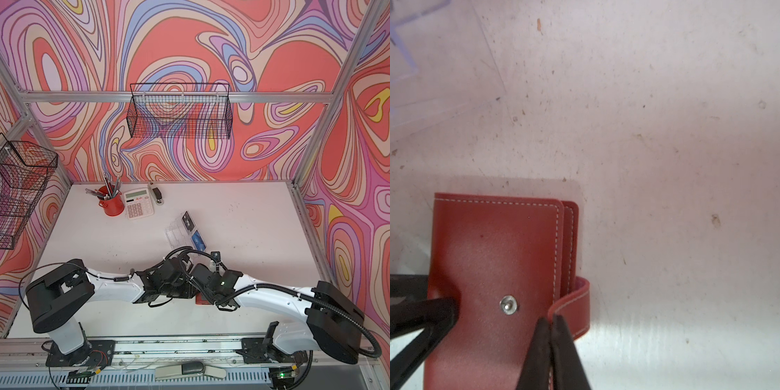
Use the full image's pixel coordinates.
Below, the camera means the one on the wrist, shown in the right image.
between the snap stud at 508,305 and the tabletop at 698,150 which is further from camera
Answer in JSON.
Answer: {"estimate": "tabletop"}
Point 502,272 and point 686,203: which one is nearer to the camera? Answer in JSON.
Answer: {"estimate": "point 502,272"}
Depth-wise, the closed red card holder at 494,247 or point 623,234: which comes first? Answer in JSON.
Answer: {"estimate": "closed red card holder at 494,247"}
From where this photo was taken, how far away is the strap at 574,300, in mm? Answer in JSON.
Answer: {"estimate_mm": 112}
